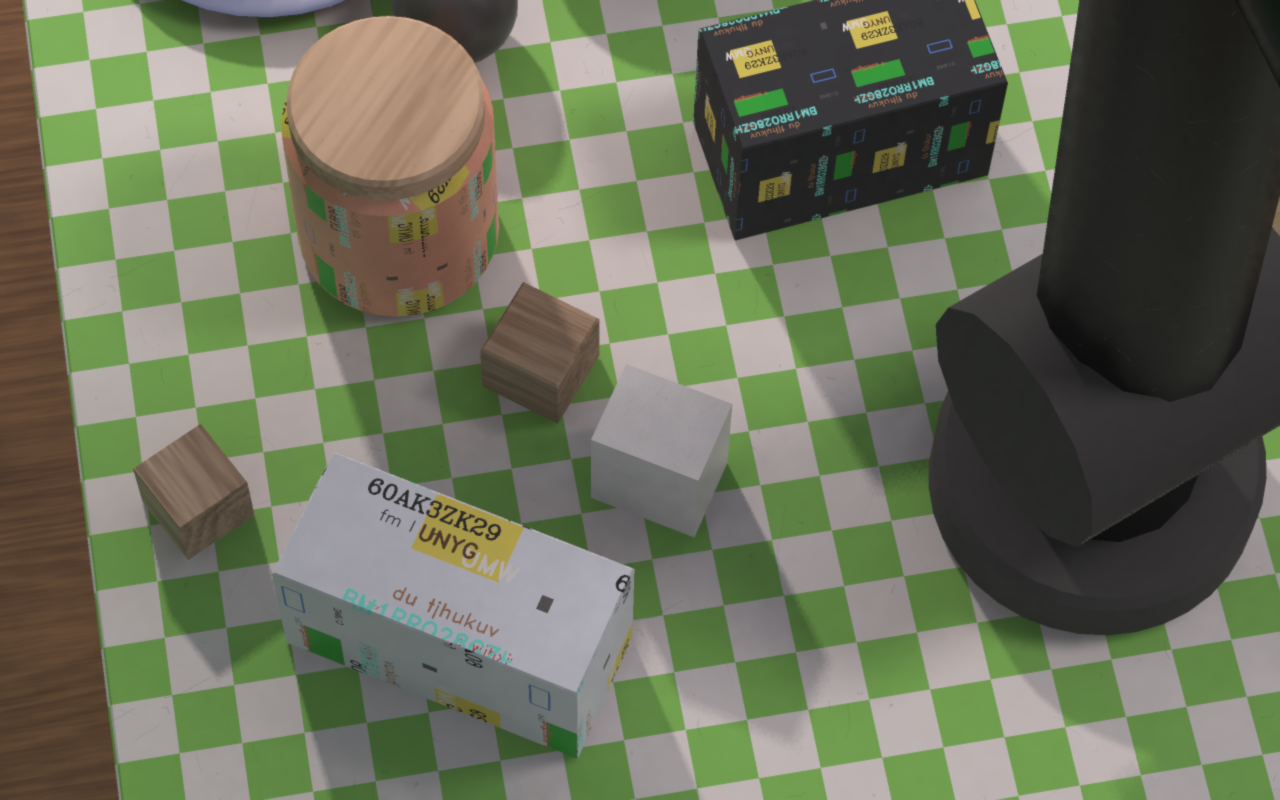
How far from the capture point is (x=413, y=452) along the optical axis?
58.36 inches

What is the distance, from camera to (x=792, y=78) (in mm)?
1470

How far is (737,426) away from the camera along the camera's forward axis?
58.65 inches

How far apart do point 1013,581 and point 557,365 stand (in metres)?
0.212

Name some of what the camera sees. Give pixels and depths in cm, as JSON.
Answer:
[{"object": "box", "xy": [455, 604], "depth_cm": 137.1}]

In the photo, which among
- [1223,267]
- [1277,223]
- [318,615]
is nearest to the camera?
[1223,267]

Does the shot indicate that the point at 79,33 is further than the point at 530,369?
Yes

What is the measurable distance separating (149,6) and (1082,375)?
506mm

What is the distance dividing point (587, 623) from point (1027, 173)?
32.4cm

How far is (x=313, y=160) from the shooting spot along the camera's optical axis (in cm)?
141.1

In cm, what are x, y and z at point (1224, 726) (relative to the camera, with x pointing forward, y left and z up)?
(143.4, -24.3, -13.6)

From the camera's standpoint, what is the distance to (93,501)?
147.0cm

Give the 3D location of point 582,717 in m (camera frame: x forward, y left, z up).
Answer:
(1.392, 0.023, -0.128)

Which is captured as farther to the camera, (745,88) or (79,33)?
(79,33)

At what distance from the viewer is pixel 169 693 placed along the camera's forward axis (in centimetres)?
143.3

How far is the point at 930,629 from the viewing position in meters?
1.450

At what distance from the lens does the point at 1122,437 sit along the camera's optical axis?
1311mm

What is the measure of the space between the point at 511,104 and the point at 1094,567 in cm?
34.4
